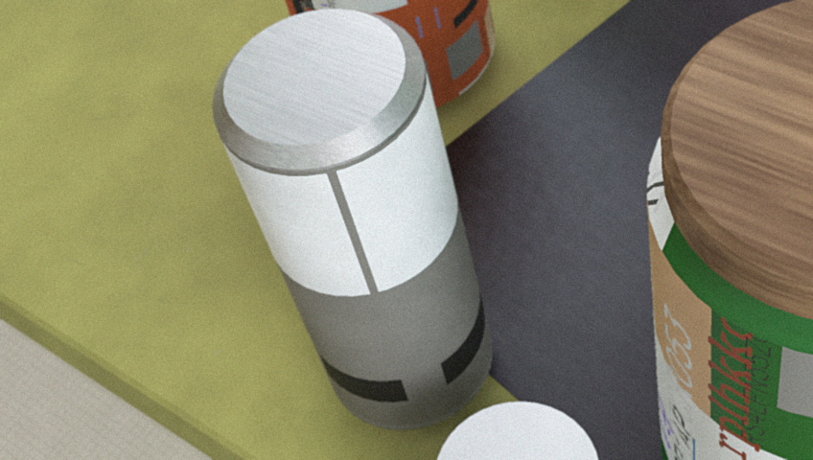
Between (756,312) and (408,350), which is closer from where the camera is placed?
(756,312)

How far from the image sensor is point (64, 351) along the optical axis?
1.507ft

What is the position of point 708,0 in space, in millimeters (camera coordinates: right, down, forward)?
(115, -87, 487)

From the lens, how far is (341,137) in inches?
11.60

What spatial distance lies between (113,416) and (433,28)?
3.916 ft

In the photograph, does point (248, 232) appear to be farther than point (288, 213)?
Yes

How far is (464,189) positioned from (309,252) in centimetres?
13.8

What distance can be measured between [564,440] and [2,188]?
263 millimetres

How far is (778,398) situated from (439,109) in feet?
0.78

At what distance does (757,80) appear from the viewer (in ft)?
0.88

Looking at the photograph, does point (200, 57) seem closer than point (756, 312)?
No

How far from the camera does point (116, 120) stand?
507 millimetres

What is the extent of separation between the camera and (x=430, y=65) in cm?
45.5

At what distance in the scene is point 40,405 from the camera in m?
1.57

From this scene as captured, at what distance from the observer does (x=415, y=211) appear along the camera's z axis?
32.0 cm

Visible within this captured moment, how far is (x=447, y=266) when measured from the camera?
13.63 inches

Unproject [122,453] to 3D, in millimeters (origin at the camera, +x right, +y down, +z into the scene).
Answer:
(-335, 263, 1508)
